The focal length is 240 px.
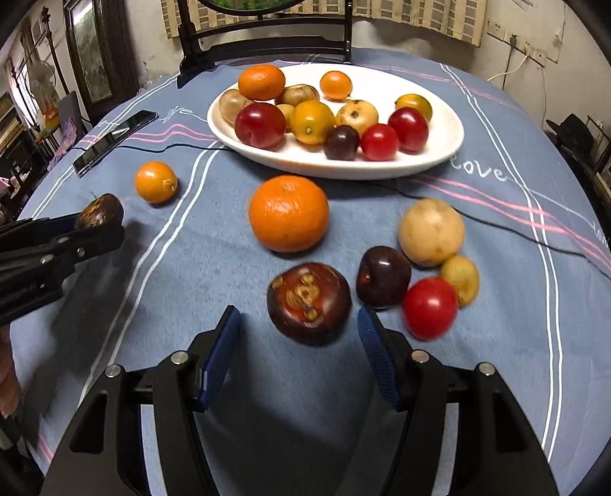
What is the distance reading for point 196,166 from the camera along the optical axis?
0.184 meters

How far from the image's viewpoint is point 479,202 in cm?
15.9

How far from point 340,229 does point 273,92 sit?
14.3 cm

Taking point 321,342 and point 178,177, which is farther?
point 178,177

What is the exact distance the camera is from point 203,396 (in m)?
0.061

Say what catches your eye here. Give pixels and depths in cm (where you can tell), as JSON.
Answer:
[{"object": "red tomato", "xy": [430, 308], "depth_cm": 9.8}, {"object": "pale round fruit", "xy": [431, 232], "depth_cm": 11.6}, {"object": "dark plum", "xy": [383, 282], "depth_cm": 10.9}, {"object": "white oval dish", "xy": [441, 149]}, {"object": "mandarin", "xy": [289, 214], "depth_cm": 12.0}, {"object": "thin black cable", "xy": [501, 227]}]

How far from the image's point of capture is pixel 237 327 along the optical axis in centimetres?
10.9

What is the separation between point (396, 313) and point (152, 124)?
374 mm

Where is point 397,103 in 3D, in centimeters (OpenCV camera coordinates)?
(9.2, -14.4, 19.7)

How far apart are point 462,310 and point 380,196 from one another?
9.5 centimetres

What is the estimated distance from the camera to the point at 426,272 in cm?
13.3

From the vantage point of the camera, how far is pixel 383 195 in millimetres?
164

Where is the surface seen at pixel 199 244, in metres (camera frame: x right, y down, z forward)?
(-0.071, -0.003, 0.151)

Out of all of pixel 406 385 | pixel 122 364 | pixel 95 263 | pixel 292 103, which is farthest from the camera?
pixel 292 103

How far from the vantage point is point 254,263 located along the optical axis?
0.464ft

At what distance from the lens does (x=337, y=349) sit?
0.369 ft

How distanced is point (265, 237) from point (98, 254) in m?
0.109

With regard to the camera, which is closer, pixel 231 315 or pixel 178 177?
pixel 231 315
